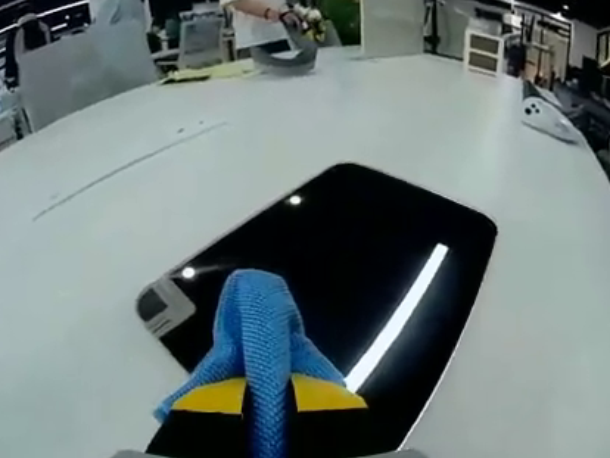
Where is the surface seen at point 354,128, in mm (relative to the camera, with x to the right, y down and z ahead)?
(66, -129, 385)

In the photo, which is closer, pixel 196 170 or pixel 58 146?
pixel 196 170

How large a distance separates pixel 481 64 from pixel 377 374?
57.16 inches

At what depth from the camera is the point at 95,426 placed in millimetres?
102

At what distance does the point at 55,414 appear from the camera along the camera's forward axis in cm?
10.0

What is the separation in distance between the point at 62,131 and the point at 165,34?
11.743 ft

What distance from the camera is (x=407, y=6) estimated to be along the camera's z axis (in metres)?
1.12

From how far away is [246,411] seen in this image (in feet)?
0.28

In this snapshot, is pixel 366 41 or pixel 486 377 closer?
pixel 486 377

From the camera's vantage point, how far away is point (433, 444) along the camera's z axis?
10.5 centimetres

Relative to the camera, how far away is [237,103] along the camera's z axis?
502 mm

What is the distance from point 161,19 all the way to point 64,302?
4190mm

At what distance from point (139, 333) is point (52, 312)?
77mm

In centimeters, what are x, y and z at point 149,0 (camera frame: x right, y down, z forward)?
(-175.3, -285.7, 268.8)

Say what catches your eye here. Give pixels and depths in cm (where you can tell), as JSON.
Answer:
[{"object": "white table", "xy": [6, 324], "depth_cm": 13.7}, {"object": "white tag", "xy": [161, 307], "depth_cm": 15.8}, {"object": "flat rectangular mirror", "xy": [360, 258]}, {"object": "blue cleaning cloth", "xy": [260, 339], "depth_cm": 11.3}]

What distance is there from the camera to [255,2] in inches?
49.88

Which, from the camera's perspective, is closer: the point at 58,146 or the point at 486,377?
the point at 486,377

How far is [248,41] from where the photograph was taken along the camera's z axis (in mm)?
1421
